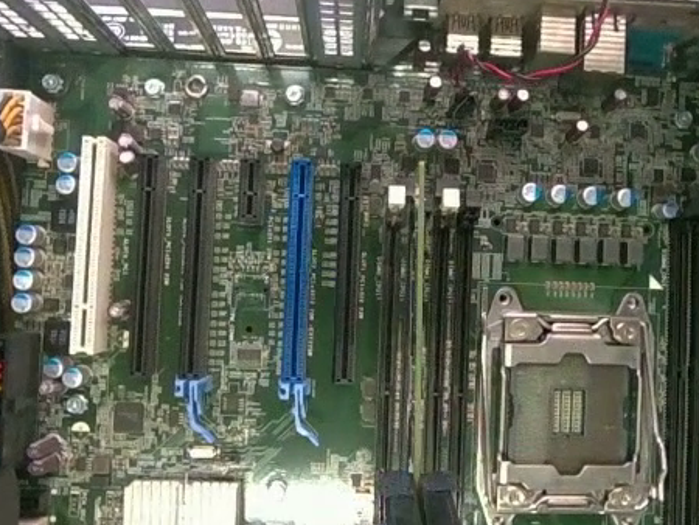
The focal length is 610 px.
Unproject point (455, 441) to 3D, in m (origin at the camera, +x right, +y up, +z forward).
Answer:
(0.045, -0.075, 0.253)

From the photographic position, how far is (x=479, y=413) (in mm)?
253

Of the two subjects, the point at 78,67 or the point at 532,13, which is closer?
the point at 532,13

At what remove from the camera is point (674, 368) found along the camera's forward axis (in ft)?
0.828

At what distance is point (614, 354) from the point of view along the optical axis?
25.1 centimetres

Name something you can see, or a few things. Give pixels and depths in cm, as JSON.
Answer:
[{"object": "CPU socket", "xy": [566, 404], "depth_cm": 25.3}, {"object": "green motherboard", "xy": [589, 134], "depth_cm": 26.0}]

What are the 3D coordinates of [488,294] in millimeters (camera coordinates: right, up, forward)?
(59, -14, 257)

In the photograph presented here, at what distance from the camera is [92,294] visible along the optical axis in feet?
0.802

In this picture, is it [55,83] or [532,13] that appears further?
[55,83]

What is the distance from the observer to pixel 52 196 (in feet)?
0.846

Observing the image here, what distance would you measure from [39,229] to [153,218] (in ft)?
0.154

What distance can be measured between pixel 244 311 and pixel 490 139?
0.416 ft

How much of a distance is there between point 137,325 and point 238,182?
0.071 metres

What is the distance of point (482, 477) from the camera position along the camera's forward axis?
0.253 m

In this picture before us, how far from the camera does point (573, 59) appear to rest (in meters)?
0.237

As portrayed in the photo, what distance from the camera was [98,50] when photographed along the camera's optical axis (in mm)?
258

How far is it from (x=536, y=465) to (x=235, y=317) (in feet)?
0.460
